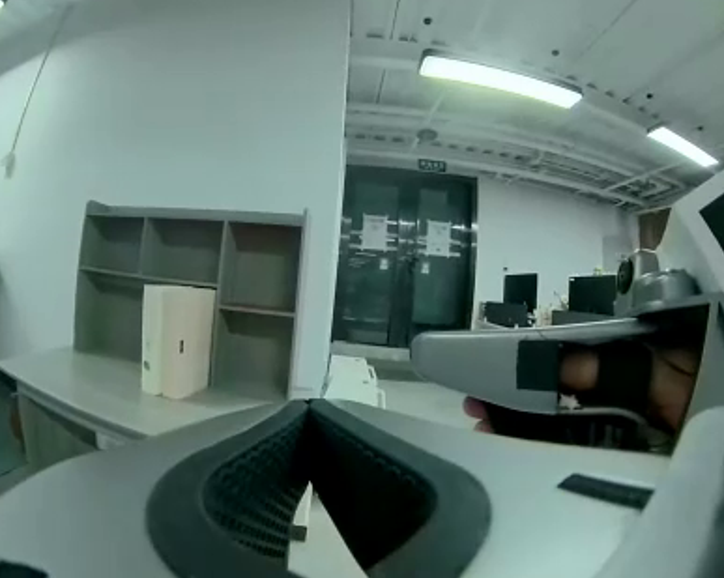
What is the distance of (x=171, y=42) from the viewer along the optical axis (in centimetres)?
81.3

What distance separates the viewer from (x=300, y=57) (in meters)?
0.902

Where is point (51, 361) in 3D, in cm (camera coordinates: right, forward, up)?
(-99.0, 57.4, -27.1)

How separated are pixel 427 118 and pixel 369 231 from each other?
5.545 ft

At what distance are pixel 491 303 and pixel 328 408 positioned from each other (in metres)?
3.979

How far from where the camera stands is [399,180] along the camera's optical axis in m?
3.908

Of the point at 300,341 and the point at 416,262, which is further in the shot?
the point at 416,262

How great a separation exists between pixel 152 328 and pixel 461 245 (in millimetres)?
4052

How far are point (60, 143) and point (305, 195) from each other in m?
1.253

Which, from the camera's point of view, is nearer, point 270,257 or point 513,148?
point 270,257

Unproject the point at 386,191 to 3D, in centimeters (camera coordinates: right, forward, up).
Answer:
(36.8, 388.1, 135.3)

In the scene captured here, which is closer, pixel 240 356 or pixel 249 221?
pixel 249 221

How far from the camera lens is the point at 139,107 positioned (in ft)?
2.661

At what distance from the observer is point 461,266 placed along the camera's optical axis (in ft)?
13.460

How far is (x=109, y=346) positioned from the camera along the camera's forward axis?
32.76 inches

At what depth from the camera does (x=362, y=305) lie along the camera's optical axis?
3.907 m

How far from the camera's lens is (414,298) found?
13.190ft

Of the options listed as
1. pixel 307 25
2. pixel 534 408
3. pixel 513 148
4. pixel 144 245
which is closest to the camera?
pixel 534 408

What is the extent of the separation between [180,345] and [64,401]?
347 millimetres

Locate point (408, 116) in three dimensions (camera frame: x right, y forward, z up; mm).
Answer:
(502, 2474, 1622)

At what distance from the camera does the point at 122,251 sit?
82.8 centimetres

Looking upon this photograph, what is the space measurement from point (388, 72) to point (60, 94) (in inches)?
92.21

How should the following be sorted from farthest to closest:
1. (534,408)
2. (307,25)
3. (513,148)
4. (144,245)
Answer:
(513,148)
(307,25)
(144,245)
(534,408)
